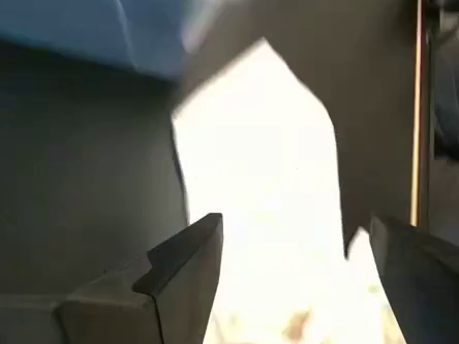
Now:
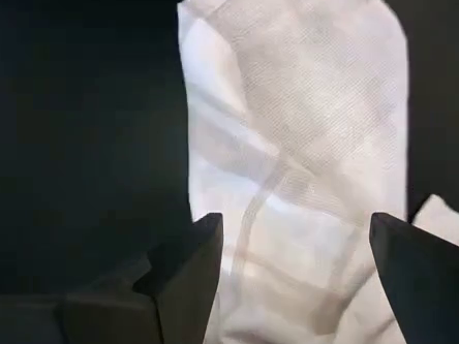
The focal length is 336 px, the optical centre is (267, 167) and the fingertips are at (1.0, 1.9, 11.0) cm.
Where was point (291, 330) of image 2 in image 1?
[268, 336]
